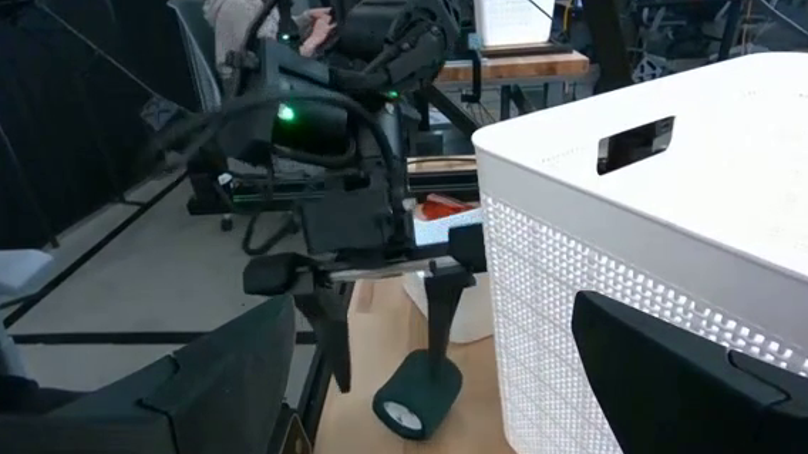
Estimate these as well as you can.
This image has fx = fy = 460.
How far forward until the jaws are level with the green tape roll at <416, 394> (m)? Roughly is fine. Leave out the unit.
0.16
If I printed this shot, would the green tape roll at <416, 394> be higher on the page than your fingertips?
no
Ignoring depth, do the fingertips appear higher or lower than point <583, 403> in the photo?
higher
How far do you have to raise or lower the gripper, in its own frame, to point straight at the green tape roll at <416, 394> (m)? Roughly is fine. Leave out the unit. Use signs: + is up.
-0.15
